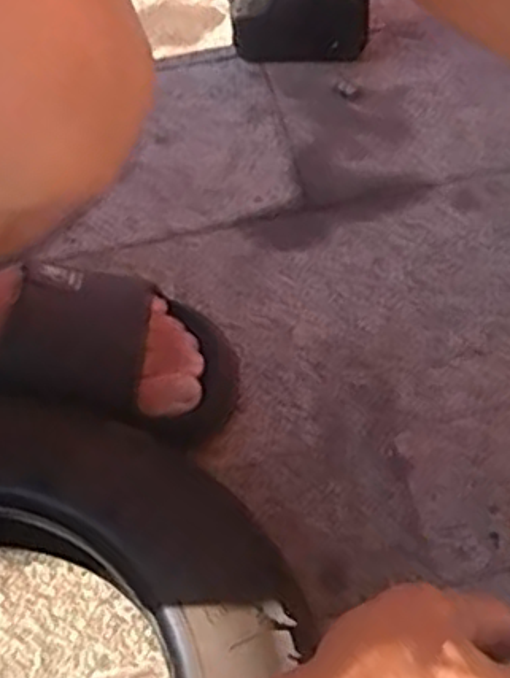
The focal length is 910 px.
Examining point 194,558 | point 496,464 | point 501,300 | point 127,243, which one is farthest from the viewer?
point 127,243

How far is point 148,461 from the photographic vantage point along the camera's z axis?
470mm

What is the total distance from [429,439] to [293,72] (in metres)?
0.363

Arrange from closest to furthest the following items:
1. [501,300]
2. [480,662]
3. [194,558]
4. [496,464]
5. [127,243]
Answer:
[480,662] → [194,558] → [496,464] → [501,300] → [127,243]

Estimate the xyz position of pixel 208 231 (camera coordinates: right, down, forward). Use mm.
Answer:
(-33, -78, 671)

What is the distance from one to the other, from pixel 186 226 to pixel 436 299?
0.627ft

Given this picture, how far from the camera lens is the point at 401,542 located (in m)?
0.511

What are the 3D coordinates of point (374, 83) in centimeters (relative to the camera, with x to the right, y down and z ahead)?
(9.8, -20.8, 74.5)

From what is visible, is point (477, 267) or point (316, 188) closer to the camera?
point (477, 267)

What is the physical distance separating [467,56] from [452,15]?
0.488 metres

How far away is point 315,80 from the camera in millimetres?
757

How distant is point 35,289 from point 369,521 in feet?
0.788

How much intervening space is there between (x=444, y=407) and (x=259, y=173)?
246 mm

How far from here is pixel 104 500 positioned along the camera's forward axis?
0.457m

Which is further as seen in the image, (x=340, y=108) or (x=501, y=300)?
(x=340, y=108)

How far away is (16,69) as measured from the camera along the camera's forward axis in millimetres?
227

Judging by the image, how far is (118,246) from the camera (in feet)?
2.194

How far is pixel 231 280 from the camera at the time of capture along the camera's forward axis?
641mm

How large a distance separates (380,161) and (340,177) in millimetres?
34

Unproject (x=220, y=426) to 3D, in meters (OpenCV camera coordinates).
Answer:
(-0.020, 0.053, 0.550)

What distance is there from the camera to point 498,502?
0.516 meters

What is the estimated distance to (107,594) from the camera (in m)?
0.508

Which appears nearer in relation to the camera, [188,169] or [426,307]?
[426,307]
